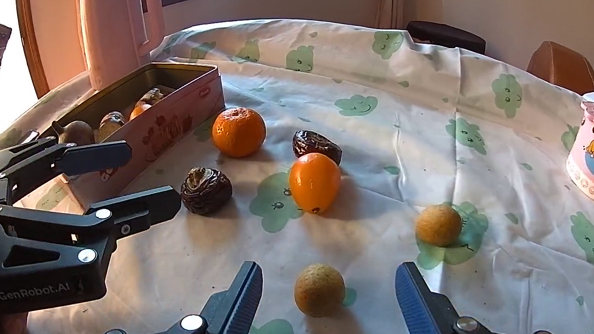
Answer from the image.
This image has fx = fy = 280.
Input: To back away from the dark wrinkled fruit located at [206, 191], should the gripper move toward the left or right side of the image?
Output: Right
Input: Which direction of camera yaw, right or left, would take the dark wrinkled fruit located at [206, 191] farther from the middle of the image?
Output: Right
